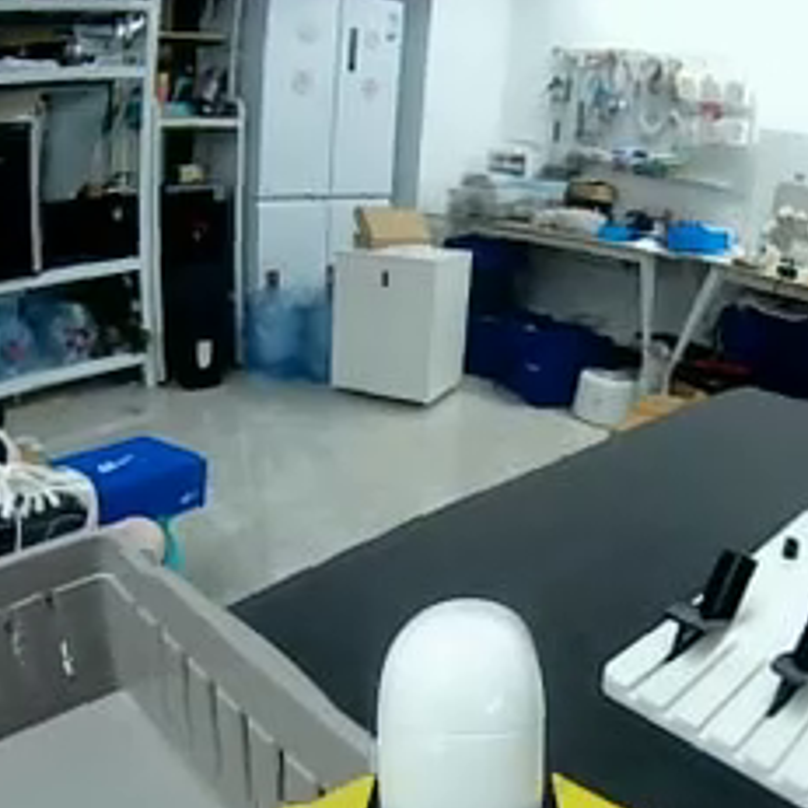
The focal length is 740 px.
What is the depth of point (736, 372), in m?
2.74
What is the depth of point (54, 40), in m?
2.21
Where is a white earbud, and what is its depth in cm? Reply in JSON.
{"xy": [459, 690], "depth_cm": 10.4}
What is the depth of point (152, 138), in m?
2.57
